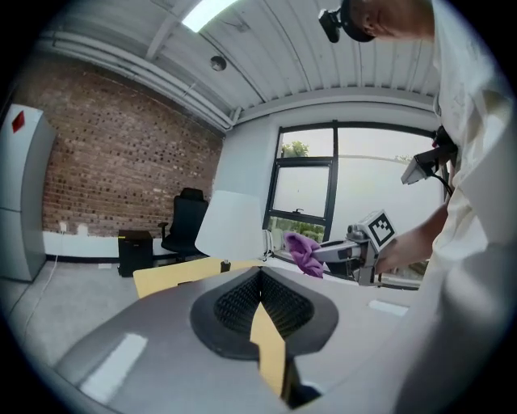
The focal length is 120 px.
Operator: For my depth test, please say which of the shade and the held cloth is the farther object.
Robot: the shade
Operator: For a two-finger grasp, how wide is the shade?
Robot: 0.175 m
Operator: What is the distance between the held cloth near (x=303, y=251) and the shade near (x=230, y=226), measured point to point?
Robot: 0.183 m
